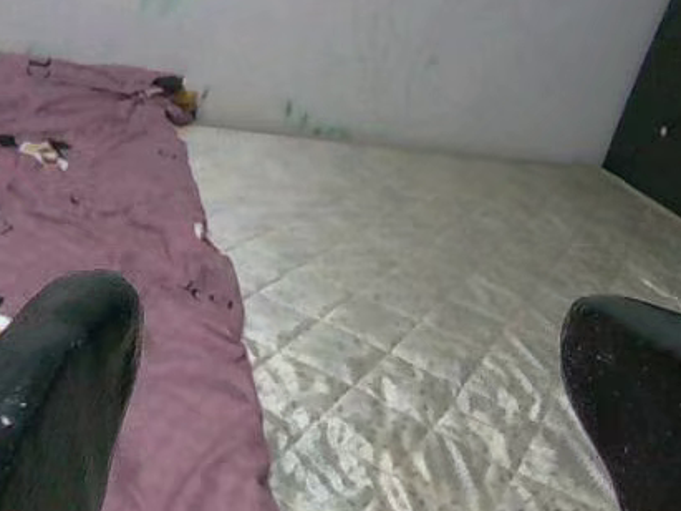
Seen from the camera, the spot at <4, 107> lies at a depth of 108.4 cm.
Seen from the camera, the spot at <174, 166> lies at a depth of 109.9 cm.
Seen from the camera, the spot at <670, 465> lies at a depth of 7.7 cm.
Seen from the camera, the spot at <675, 440> lies at a depth of 7.6 cm.
Seen from the camera, the spot at <154, 184> lies at a depth of 100.5 cm.
Seen from the camera, the spot at <512, 209> lies at a depth of 134.0 cm.
The distance between the camera and the spot at <516, 254> comes out to 114.2 cm.
